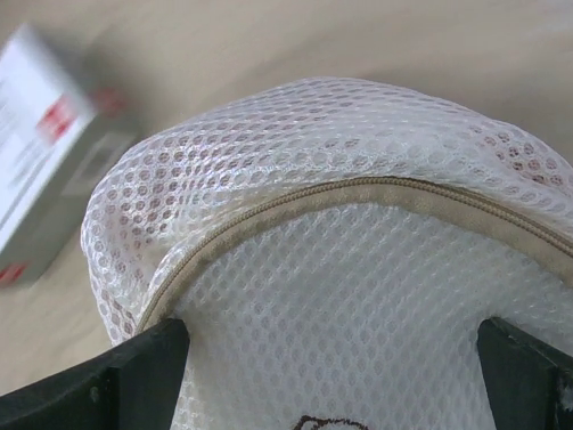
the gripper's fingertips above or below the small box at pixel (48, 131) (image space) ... Below
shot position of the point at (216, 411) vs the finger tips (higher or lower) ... Lower
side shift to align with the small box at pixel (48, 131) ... Left by 11.8 cm
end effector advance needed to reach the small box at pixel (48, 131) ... 9.2 cm
